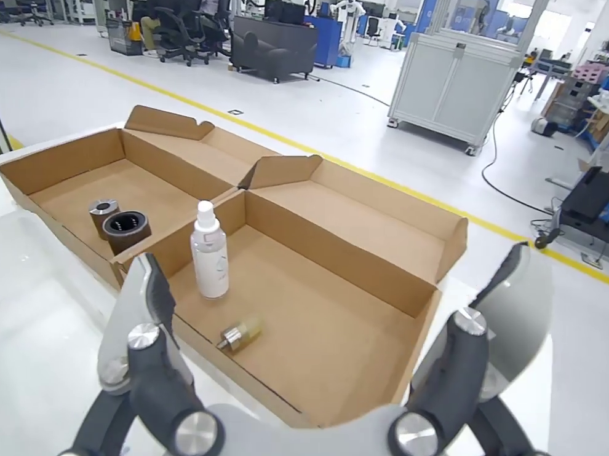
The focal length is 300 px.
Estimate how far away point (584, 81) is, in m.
3.47
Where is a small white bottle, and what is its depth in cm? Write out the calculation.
Location: (208, 239)
Edge pixels: (191, 251), (226, 248)
Apparent span = sqrt((226 - 191)^2 + (251 - 248)^2) = 35 px
Physical span: about 3.8 cm
Distance from the camera = focal length * physical span / apparent span = 300 * 3.8 / 35 = 32.6 cm
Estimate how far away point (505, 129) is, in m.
3.57
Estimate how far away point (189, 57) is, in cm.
386.8
